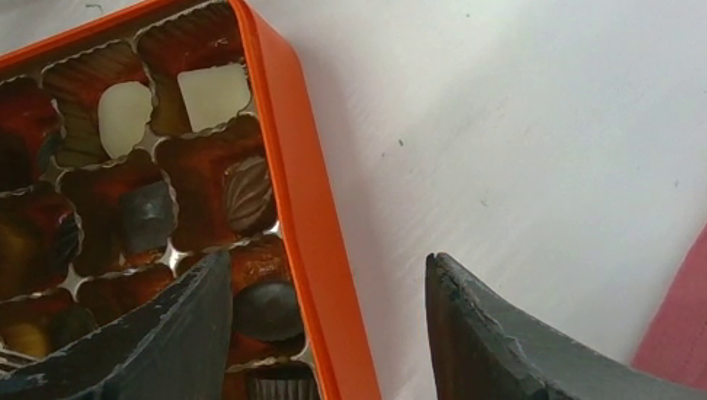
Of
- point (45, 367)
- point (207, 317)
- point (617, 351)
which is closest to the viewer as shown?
point (45, 367)

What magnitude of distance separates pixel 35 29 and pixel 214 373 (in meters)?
0.25

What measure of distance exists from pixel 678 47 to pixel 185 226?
0.20m

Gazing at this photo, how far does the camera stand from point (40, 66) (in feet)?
0.79

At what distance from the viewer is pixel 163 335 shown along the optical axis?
9.2cm

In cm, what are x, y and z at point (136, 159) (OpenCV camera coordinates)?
(-8.5, -1.6, 24.1)

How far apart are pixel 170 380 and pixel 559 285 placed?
0.18m

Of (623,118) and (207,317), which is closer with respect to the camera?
(207,317)

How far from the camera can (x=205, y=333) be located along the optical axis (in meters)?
0.11

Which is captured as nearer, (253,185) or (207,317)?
(207,317)

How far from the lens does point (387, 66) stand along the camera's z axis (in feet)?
0.85

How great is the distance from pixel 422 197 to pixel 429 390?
2.98 inches

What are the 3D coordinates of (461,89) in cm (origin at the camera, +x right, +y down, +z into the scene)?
(4.3, -4.4, 25.2)

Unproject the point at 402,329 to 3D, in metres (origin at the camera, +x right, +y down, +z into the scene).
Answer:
(0.019, 0.051, 0.250)

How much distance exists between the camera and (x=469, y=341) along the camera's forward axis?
3.96 inches

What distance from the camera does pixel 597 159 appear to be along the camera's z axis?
0.783 feet

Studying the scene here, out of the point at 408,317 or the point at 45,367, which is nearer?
the point at 45,367

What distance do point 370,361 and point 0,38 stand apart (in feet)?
0.79

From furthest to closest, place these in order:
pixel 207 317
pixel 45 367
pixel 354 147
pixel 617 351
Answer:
pixel 354 147 → pixel 617 351 → pixel 207 317 → pixel 45 367

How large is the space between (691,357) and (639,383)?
6.88 inches

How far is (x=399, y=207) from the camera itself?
255 millimetres

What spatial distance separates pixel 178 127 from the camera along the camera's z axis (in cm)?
24.2

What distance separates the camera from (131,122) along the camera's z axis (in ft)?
0.84
